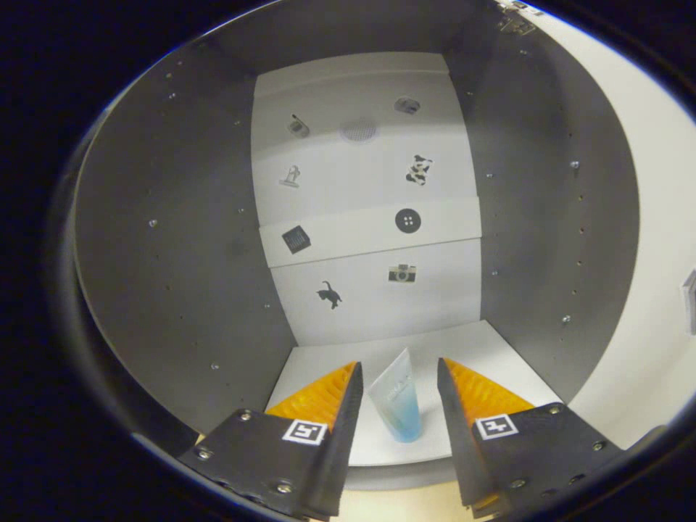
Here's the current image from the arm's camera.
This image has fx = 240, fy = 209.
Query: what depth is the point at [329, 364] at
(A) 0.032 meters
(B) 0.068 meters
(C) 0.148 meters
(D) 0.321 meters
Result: (D)
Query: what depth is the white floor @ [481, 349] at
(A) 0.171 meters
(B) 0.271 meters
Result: (B)
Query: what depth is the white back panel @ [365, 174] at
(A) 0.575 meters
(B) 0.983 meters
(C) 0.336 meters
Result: (C)
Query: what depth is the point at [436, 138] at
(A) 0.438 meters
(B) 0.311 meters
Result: (B)
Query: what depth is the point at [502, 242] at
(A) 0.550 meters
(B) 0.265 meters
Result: (B)
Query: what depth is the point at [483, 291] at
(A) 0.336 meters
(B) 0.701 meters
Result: (A)
